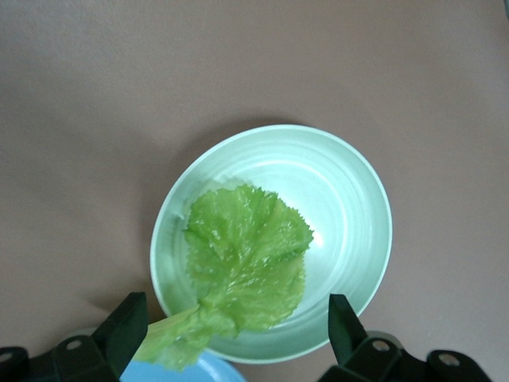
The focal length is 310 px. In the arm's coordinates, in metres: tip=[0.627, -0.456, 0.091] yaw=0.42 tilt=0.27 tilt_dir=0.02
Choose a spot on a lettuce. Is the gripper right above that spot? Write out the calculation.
Lettuce: pixel (242, 255)
Where the gripper would land: (218, 257)
Offset right in the picture ≈ 0.019 m
Offset up in the picture ≈ -0.001 m
Picture right, in the arm's axes = (cos(yaw), sin(yaw)) = (cos(0.42), sin(0.42)) = (0.913, 0.408)
Picture up, in the arm's axes = (-sin(yaw), cos(yaw)) = (-0.408, 0.913)
Move = offset right × picture right + offset up × picture up = 0.019 × (0.913, 0.408) + (-0.001) × (-0.408, 0.913) = (0.018, 0.007) m
Goal = tip + move = (0.627, -0.456) + (0.018, 0.007) = (0.645, -0.449) m
Length of the move = √(0.018² + 0.007²) = 0.019 m
Lined up (within 0.02 m)? 0.019 < 0.02, so yes
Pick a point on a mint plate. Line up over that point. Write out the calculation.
Mint plate: pixel (350, 216)
Where the gripper would land: (218, 257)
Offset right in the picture ≈ 0.117 m
Offset up in the picture ≈ 0.021 m
Picture right, in the arm's axes = (cos(yaw), sin(yaw)) = (cos(0.42), sin(0.42)) = (0.913, 0.408)
Picture up, in the arm's axes = (-sin(yaw), cos(yaw)) = (-0.408, 0.913)
Move = offset right × picture right + offset up × picture up = 0.117 × (0.913, 0.408) + 0.021 × (-0.408, 0.913) = (0.098, 0.067) m
Goal = tip + move = (0.627, -0.456) + (0.098, 0.067) = (0.725, -0.389) m
Length of the move = √(0.098² + 0.067²) = 0.119 m
Lined up to begin with (within 0.02 m)? 0.119 ≥ 0.02, so no
